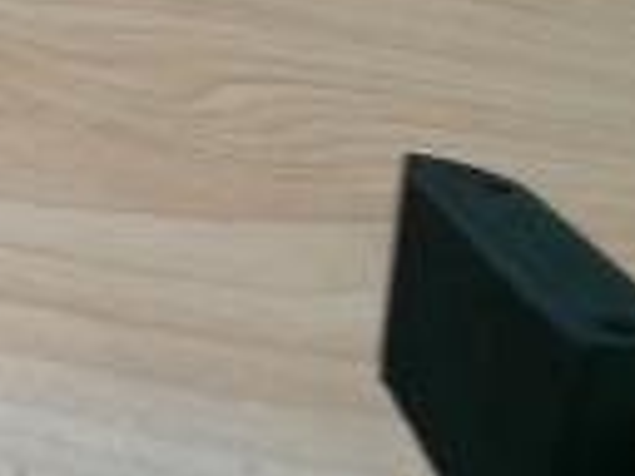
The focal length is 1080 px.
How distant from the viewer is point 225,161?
202mm

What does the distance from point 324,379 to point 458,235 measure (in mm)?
85

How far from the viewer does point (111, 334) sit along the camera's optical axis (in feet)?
0.557

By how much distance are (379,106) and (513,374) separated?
142 mm

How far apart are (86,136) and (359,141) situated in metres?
0.053

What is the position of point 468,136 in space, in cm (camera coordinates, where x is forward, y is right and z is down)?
(22.1, 2.8, -2.0)

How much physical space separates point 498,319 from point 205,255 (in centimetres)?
10.4

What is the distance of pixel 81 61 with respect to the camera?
21.4cm

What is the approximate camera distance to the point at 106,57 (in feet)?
0.710

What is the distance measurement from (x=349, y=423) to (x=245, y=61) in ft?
0.286

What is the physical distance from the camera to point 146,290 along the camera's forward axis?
17.7 centimetres

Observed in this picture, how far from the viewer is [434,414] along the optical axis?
98 mm

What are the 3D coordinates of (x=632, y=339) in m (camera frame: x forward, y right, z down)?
(0.078, 0.020, 0.007)

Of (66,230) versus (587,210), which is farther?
(587,210)

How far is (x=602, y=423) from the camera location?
0.260ft

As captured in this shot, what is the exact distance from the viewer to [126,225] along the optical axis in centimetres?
18.6

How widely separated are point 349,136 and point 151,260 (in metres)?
0.052

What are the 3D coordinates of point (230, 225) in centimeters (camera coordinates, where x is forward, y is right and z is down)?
(19.1, -1.6, -0.2)

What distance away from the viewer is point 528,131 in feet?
0.737
